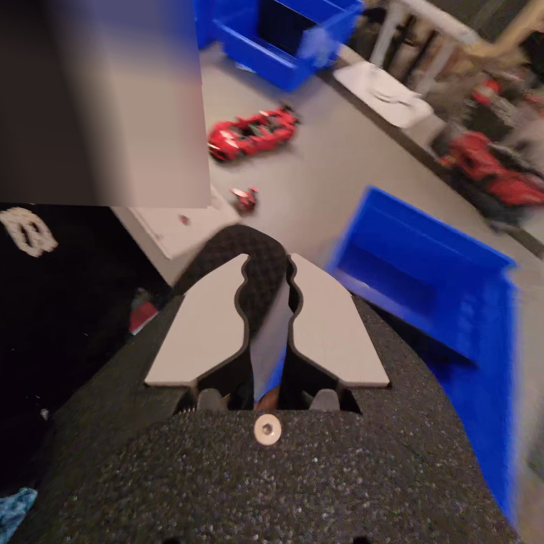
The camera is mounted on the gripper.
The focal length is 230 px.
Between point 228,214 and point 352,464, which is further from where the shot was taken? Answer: point 228,214
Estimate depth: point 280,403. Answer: 24.3 cm
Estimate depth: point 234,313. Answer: 8.5 cm
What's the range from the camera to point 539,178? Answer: 38.2 cm
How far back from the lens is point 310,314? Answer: 8.5 cm
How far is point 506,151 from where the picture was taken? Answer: 41.1 cm
